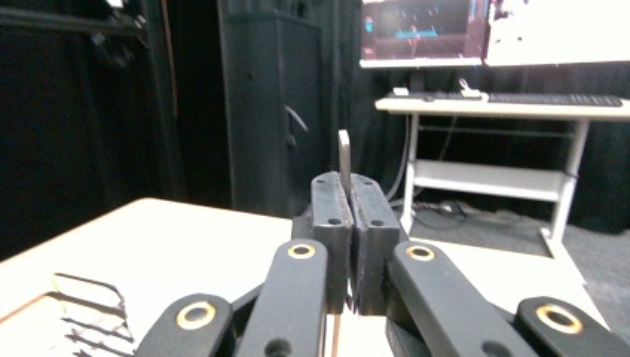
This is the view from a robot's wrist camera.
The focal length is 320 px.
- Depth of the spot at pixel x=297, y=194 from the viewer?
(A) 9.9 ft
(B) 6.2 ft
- (B) 6.2 ft
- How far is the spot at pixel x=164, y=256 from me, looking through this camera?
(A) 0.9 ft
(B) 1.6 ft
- (B) 1.6 ft
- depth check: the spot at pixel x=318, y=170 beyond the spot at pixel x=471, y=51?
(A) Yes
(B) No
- (A) Yes
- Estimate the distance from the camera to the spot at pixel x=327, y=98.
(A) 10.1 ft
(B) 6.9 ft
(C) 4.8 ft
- (B) 6.9 ft
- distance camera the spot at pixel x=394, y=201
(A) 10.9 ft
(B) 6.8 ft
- (B) 6.8 ft
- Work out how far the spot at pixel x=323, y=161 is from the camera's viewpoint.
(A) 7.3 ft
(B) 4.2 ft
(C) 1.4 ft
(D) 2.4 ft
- (A) 7.3 ft
